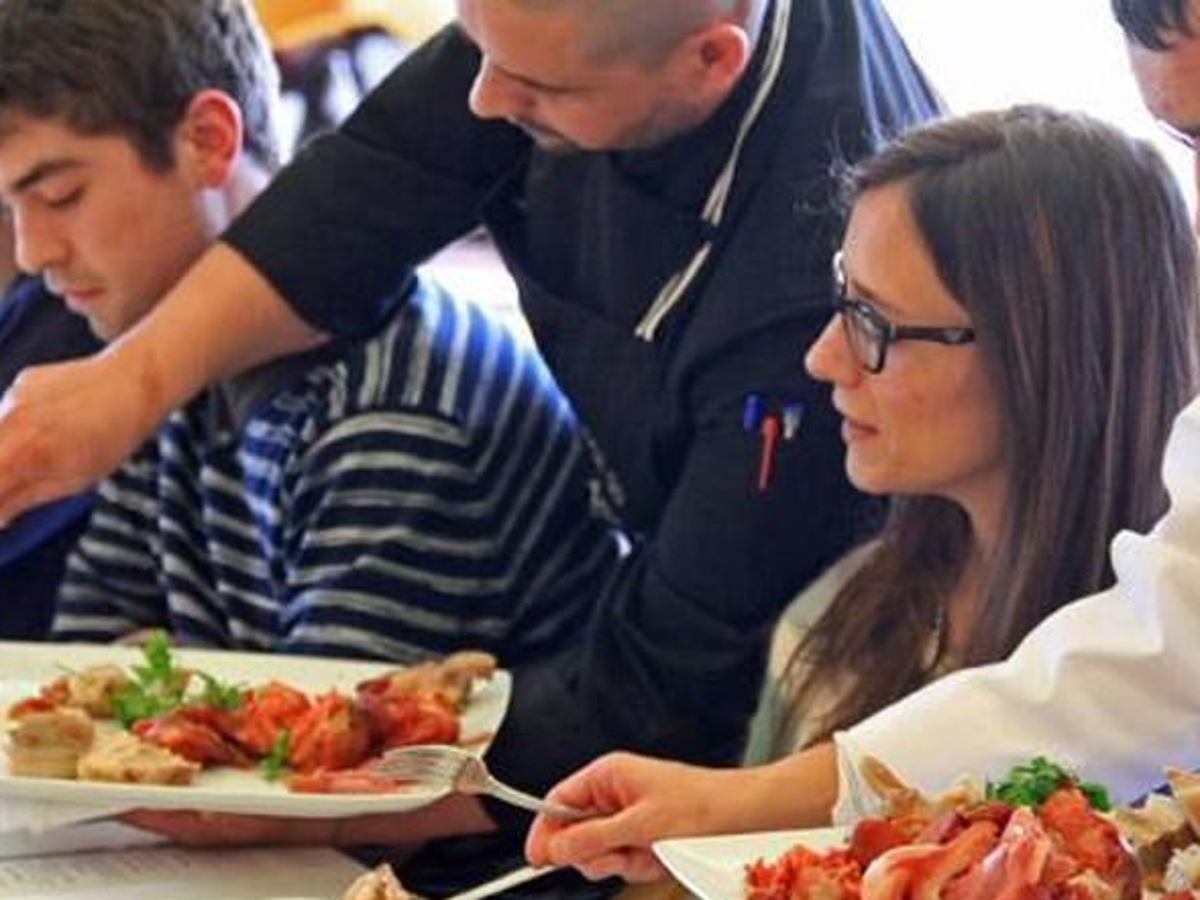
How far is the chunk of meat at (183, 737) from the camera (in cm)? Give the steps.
Edge pixels: (143, 719), (246, 766)
Actual size ≈ 6.6 cm
Apparent size = √((246 − 143)² + (766 − 719)²) = 113 px
Focal length ≈ 4420 px
Distance from the camera = focal length × actual size / apparent size = 4420 × 6.6 / 113 = 258.2 cm
